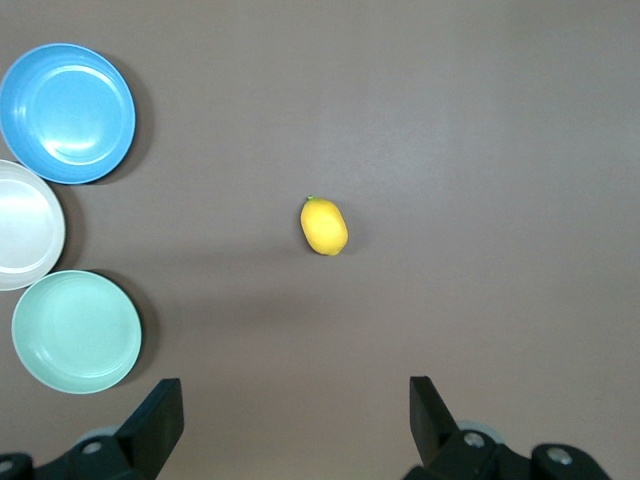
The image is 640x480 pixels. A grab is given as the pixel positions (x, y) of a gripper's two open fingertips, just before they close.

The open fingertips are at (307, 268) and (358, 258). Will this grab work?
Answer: No

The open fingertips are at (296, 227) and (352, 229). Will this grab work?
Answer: Yes

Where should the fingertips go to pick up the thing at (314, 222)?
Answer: [[295, 225], [353, 225]]

